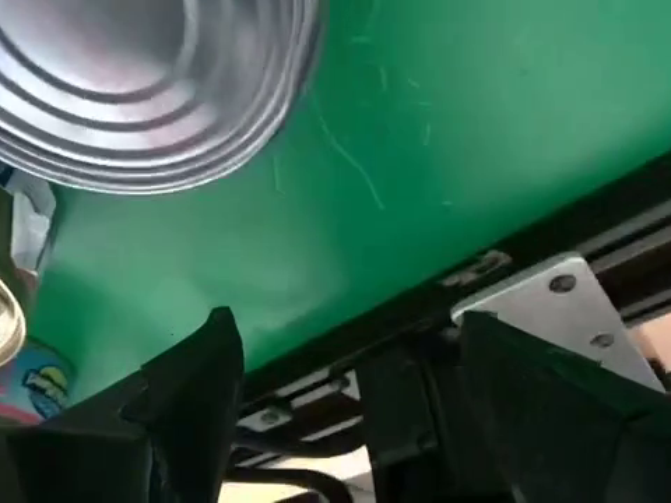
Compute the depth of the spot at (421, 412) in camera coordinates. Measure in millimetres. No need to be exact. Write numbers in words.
One hundred sixty-four millimetres.
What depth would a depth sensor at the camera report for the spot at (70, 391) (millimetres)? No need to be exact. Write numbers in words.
Two hundred thirteen millimetres.
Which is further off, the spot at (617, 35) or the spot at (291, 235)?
The spot at (291, 235).
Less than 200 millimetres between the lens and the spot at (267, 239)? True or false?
True.
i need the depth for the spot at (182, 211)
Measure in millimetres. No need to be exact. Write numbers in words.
One hundred forty-six millimetres.
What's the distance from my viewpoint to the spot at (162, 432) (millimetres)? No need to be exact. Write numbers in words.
Sixty-one millimetres.
